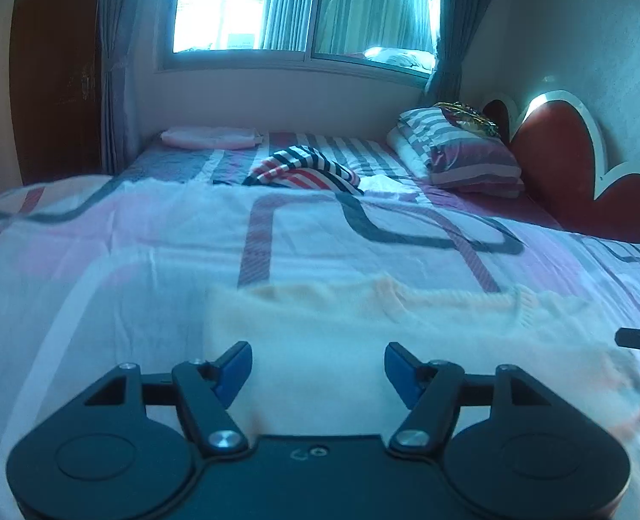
Question: Which one's further back, pixel 376,303 or pixel 460,96?
Answer: pixel 460,96

Question: Pixel 497,57 — depth, in mm?
Answer: 1568

Question: Looking at this photo, what's the depth of pixel 585,263, in mm?
Answer: 387

Question: Taking 200 millimetres as the threshold, is pixel 423,226 beyond it from the camera? (Y/N)
Answer: Y

Question: Depth of pixel 389,405 from the viewer, in mm?
Answer: 175

Question: Report the depth value at pixel 99,133. (Unit: mm)
Answer: 1492

Question: how far is pixel 460,96 from pixel 585,263 in real life
(Unit: mm)
Answer: 1771

Question: how far pixel 497,57 from pixel 389,405
(Unit: mm)
Answer: 2318

